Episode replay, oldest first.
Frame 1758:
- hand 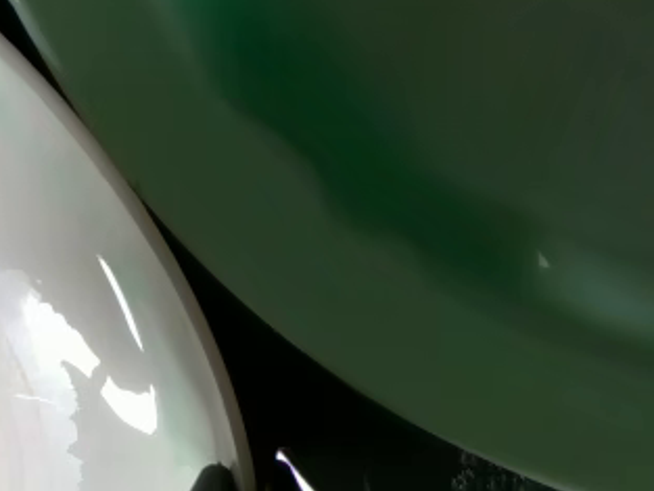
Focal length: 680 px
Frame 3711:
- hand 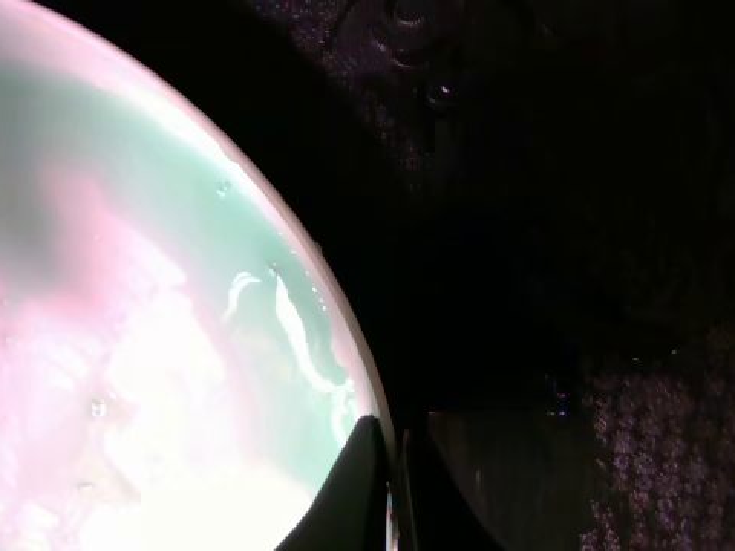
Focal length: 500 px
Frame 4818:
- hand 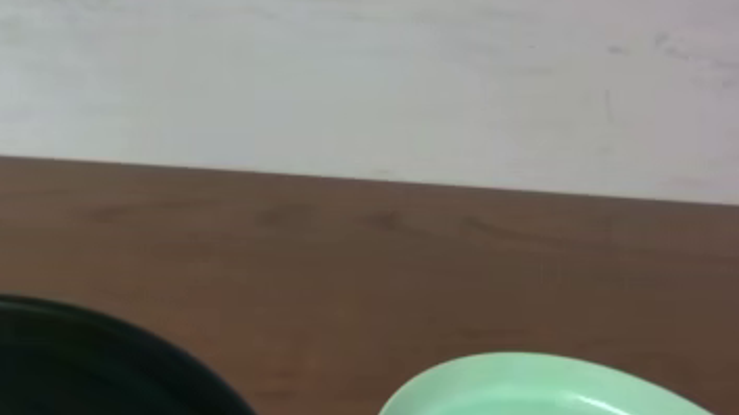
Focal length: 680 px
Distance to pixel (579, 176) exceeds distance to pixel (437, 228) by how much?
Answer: about 9 cm
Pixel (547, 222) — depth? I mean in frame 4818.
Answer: about 60 cm
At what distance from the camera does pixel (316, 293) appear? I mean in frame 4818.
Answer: about 45 cm
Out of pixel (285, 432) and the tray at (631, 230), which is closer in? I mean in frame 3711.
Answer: the tray at (631, 230)
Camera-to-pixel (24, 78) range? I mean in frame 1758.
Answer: about 8 cm
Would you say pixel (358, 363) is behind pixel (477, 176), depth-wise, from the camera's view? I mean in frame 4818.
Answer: no
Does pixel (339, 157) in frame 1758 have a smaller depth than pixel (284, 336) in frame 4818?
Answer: yes
